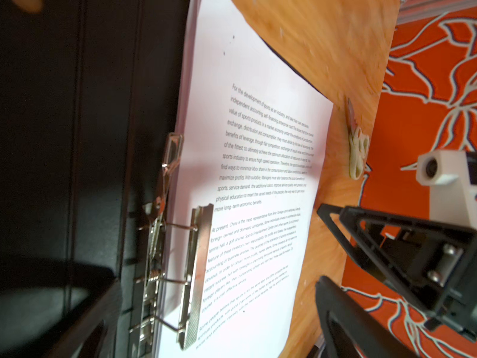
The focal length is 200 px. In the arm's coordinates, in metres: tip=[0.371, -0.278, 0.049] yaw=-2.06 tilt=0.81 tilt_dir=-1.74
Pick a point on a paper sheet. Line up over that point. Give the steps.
Paper sheet: pixel (254, 124)
Going straight down, the gripper lands at: (174, 258)
Gap right in the image ≈ 0.074 m
Gap up in the image ≈ 0.069 m
Image right, in the arm's axes = (cos(yaw), sin(yaw)) = (cos(-2.06), sin(-2.06)) = (-0.470, -0.883)
Image up, in the arm's axes = (-sin(yaw), cos(yaw)) = (0.883, -0.470)
Move = gap right · image right + gap up · image up = 0.074 · (-0.470, -0.883) + 0.069 · (0.883, -0.470) = (0.026, -0.098) m
Goal = tip + move = (0.371, -0.278) + (0.026, -0.098) = (0.397, -0.376) m
Length of the move = √(0.026² + (-0.098)²) = 0.101 m
Lined up already (within 0.02 m)? 0.101 ≥ 0.02, so no
